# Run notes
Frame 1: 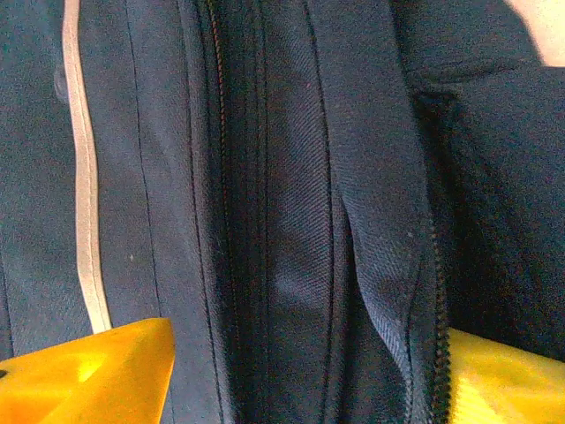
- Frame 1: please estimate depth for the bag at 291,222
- The bag at 291,222 sits about 9.8 cm away.
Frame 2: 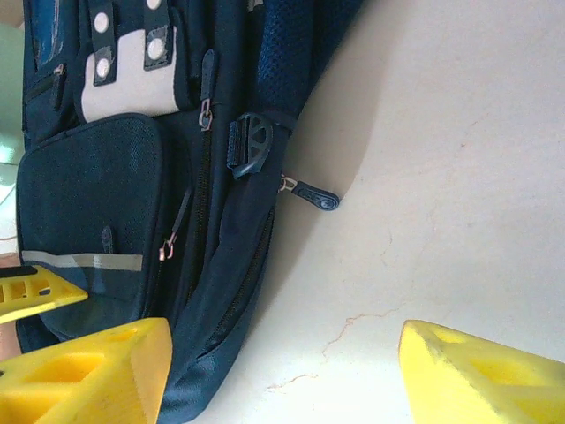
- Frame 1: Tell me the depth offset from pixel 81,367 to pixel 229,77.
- Around 3.3 cm, I think.
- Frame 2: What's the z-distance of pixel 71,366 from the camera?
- 7.2 cm or so.
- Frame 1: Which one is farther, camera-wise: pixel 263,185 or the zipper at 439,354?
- Pixel 263,185 is the more distant one.
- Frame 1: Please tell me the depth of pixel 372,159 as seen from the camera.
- Roughly 8.1 cm from the viewpoint.
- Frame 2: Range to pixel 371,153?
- Its depth is about 20.5 cm.
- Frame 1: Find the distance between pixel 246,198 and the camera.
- It's 10.3 cm away.
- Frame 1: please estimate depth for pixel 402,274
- I'd say 7.4 cm.
